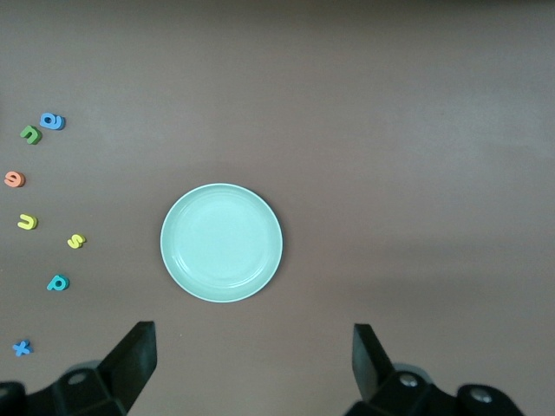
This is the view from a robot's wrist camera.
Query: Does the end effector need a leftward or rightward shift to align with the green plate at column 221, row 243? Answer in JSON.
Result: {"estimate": "left"}
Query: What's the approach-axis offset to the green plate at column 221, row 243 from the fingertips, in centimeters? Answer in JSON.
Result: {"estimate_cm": 40.3}
